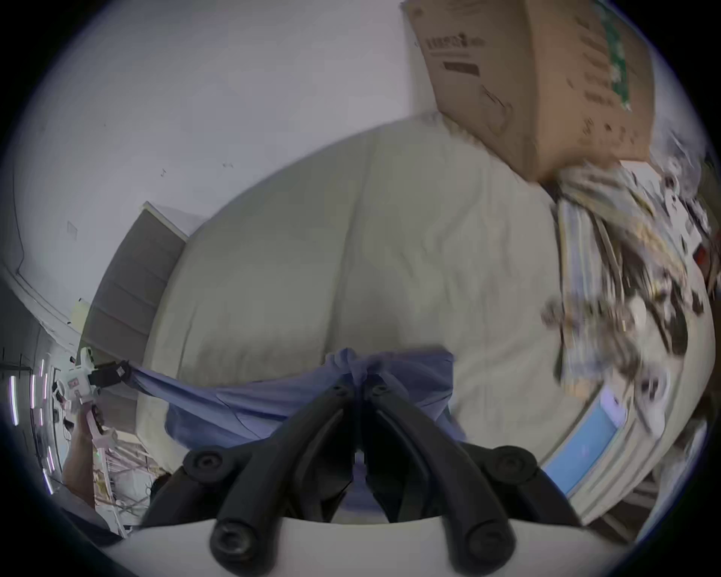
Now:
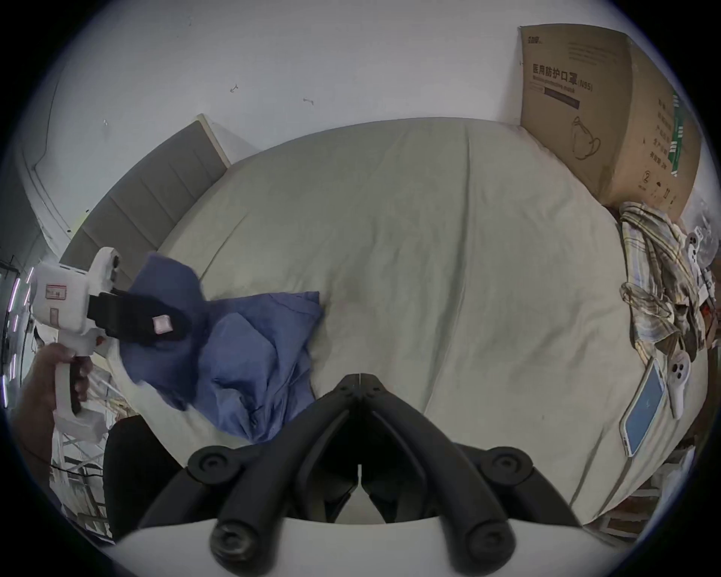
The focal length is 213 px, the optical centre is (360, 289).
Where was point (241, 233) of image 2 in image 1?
[198, 323]
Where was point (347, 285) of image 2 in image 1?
[258, 368]
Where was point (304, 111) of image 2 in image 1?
[229, 172]
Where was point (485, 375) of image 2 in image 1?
hidden
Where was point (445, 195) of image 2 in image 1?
[327, 254]
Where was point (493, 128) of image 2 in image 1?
[401, 126]
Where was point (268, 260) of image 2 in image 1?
[216, 349]
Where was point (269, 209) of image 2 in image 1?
[212, 297]
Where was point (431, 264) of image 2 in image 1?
[308, 341]
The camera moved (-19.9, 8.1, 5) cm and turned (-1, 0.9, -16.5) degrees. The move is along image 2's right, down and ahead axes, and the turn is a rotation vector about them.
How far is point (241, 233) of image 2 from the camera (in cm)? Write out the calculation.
Same point in image 1: (198, 323)
Lens distortion: too large to triangulate
Depth ≈ 43.0 cm
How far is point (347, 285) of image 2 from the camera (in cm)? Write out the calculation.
Same point in image 1: (258, 368)
Lens distortion: too large to triangulate
Depth ≈ 28.1 cm
